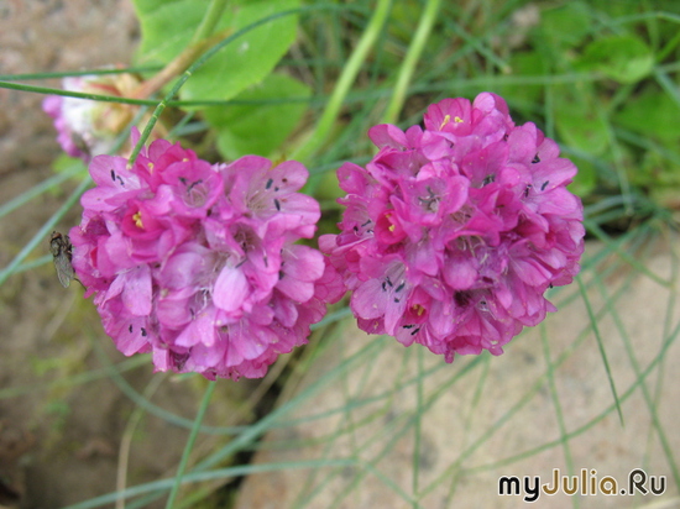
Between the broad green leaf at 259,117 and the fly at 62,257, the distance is five centimetres.
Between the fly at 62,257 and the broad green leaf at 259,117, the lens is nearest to the fly.
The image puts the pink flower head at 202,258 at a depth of eight centimetres.
